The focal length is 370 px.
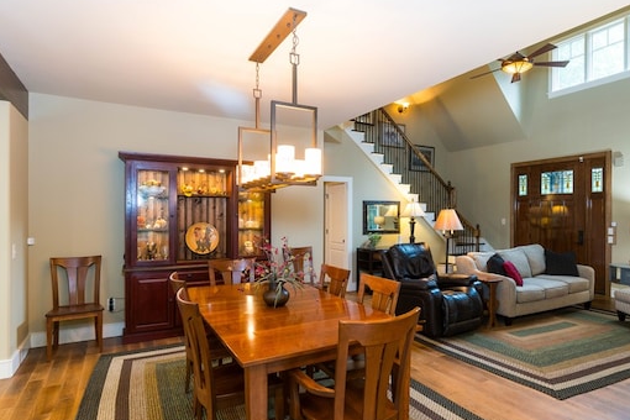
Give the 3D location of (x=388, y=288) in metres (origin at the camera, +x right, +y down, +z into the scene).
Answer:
(0.49, 0.52, 2.42)

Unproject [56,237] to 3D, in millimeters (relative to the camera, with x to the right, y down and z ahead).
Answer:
(-2817, 313, 4245)

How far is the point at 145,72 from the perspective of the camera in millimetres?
3508

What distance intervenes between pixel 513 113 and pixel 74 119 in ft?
23.3

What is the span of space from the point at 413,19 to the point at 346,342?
211 cm

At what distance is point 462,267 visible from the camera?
5.02m

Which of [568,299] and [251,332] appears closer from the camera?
[251,332]

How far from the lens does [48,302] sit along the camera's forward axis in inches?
164

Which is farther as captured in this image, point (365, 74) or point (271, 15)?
point (365, 74)

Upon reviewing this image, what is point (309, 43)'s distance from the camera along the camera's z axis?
289cm

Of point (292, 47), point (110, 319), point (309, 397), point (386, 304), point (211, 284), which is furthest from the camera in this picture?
point (110, 319)

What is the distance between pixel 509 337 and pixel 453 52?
3108 millimetres

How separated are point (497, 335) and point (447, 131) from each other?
579 cm

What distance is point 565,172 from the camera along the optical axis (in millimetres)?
6757

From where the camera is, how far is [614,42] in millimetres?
6017

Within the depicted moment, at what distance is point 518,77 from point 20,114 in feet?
19.1

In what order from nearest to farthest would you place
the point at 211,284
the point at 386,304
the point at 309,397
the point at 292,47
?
the point at 309,397 < the point at 386,304 < the point at 292,47 < the point at 211,284

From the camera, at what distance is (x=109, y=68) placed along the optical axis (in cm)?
345

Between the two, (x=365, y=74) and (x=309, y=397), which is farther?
(x=365, y=74)

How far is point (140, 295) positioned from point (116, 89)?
2.19m

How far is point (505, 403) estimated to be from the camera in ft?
8.65

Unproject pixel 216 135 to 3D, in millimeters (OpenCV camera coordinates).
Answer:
(-1261, -962, 4993)

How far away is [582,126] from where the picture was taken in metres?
6.44
